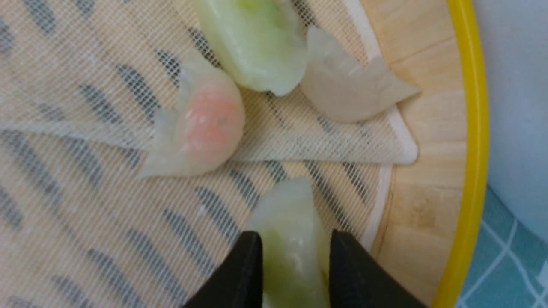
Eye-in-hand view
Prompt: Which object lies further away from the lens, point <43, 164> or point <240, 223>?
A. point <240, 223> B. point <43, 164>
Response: A.

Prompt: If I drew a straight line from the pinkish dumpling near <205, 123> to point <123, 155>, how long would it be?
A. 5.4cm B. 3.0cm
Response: B.

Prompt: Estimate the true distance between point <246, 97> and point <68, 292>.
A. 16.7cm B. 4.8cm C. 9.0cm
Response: C.

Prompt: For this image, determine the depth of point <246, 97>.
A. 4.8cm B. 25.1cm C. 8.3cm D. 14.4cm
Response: D.

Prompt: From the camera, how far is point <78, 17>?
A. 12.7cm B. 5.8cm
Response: A.

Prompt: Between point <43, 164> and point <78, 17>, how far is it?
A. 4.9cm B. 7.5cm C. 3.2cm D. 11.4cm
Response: A.

